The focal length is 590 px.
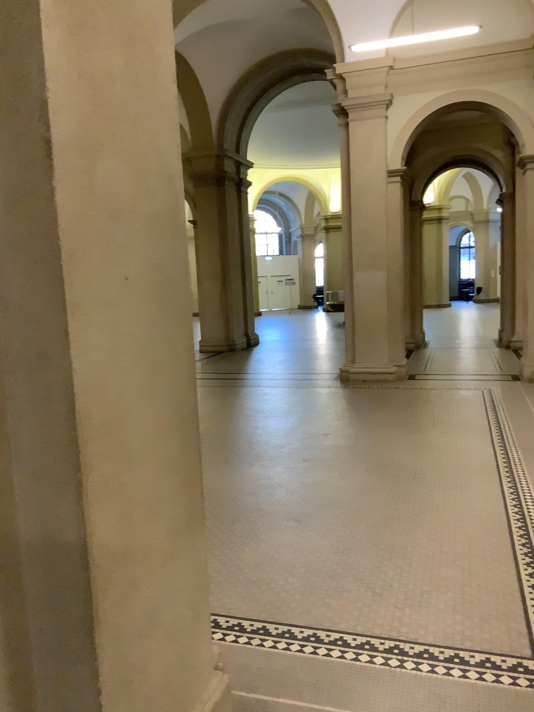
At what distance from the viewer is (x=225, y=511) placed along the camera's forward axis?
4160 millimetres

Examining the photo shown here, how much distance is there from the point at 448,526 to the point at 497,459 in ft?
4.60

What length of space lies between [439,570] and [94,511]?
7.78ft

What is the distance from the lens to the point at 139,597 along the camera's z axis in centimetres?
160

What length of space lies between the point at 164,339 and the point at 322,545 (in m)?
2.28

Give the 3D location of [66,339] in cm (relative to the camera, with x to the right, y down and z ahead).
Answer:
(-45, -2, 134)

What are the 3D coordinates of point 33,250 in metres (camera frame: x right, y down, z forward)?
(-0.53, -0.22, 1.34)

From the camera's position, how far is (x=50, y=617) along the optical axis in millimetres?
1446

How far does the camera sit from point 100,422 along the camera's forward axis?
57.6 inches

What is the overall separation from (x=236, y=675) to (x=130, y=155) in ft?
6.80

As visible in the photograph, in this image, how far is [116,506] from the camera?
152 cm

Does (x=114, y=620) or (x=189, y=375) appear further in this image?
(x=189, y=375)

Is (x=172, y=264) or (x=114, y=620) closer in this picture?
(x=114, y=620)

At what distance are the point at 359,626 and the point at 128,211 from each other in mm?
2171

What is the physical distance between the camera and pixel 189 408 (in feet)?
6.39

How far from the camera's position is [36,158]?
4.31ft

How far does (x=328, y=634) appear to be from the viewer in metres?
2.69

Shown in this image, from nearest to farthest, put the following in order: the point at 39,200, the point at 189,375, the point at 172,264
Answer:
the point at 39,200, the point at 172,264, the point at 189,375

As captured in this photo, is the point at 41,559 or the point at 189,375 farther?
the point at 189,375

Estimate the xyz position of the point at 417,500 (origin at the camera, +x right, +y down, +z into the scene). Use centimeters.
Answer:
(107, 108, 418)

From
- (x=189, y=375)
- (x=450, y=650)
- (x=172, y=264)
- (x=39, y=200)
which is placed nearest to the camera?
(x=39, y=200)

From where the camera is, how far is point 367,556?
3.40 metres

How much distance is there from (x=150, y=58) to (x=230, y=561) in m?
2.70
